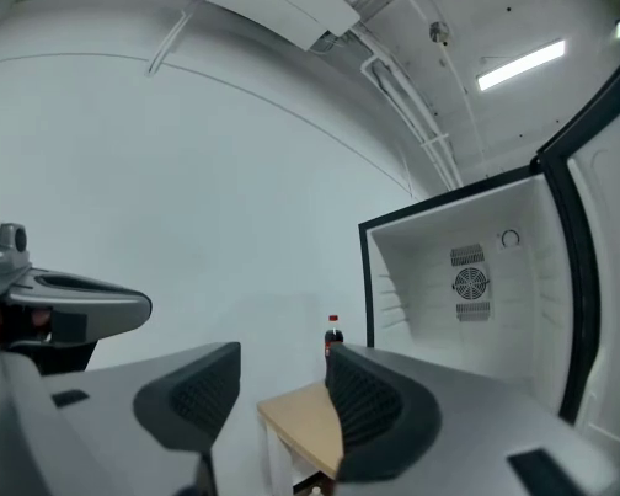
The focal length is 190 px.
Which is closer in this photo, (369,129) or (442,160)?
(369,129)

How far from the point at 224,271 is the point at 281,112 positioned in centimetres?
98.3

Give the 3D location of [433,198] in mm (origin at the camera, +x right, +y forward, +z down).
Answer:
(247, 340, -97)

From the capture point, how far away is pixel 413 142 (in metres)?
2.781

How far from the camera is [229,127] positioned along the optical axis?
0.721 meters

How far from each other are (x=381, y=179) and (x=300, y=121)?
0.950 meters

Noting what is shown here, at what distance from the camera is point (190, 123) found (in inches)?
23.46

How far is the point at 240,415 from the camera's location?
503 mm

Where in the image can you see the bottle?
(335, 339)

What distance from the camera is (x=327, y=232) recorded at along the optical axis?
0.999 meters

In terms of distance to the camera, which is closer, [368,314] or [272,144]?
[368,314]

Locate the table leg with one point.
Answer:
[277, 481]

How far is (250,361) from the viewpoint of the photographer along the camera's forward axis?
585 mm

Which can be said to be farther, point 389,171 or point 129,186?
point 389,171

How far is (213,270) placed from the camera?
57.5 centimetres

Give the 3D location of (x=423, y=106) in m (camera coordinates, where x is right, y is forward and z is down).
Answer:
(1.223, 1.555, -1.447)

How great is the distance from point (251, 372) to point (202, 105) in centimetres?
115.9

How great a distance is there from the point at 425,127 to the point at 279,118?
1.914m

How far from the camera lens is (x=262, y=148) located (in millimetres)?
823
